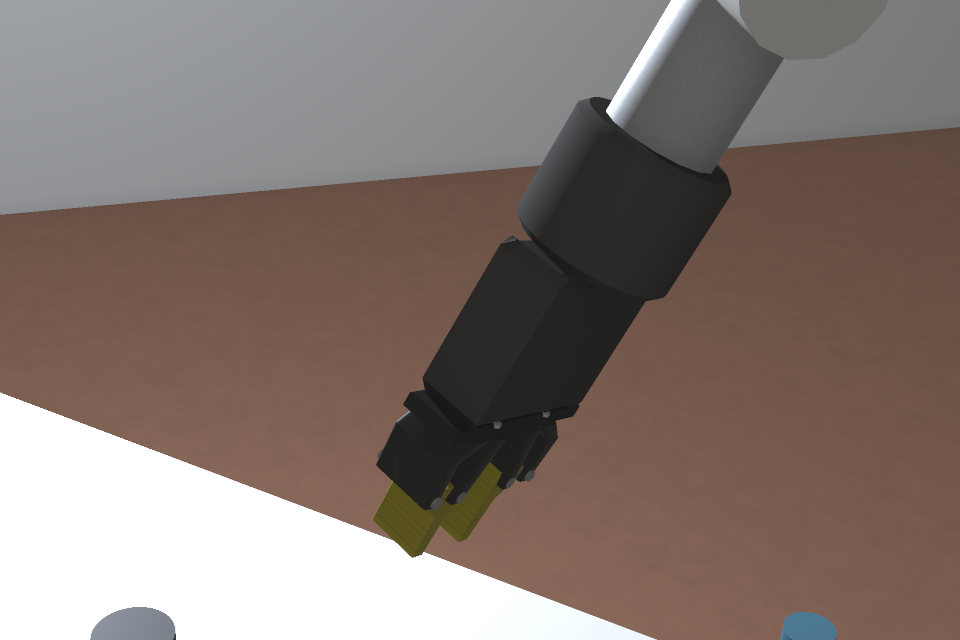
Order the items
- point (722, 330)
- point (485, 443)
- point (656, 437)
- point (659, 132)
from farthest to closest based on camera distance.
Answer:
point (722, 330)
point (656, 437)
point (485, 443)
point (659, 132)

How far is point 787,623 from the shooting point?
0.814 m

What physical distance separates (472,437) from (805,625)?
0.402 m

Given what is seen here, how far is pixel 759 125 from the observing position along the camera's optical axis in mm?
4223

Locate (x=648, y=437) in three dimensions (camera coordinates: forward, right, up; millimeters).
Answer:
(2841, 334, -233)

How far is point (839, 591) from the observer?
244.4 centimetres

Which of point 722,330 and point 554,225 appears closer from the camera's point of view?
point 554,225

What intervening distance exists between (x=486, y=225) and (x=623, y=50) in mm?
689

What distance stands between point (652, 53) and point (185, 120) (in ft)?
10.945

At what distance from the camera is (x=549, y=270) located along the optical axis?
459mm

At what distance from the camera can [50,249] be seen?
3.465m

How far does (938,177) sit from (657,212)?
386.6 centimetres

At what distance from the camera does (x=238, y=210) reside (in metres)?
3.706

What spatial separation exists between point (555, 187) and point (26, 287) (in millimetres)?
3019

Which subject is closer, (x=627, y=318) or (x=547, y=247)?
(x=547, y=247)

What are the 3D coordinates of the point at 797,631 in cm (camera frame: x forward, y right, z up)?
(80.8, 17.9, -17.6)

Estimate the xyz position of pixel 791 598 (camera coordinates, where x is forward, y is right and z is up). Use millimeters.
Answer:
(2422, 526, -470)

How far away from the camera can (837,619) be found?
237.9 centimetres

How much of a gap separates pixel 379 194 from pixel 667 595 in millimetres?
1726

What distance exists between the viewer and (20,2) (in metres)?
3.399

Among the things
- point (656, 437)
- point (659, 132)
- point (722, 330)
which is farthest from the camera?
point (722, 330)

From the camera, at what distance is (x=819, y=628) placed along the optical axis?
81.1cm
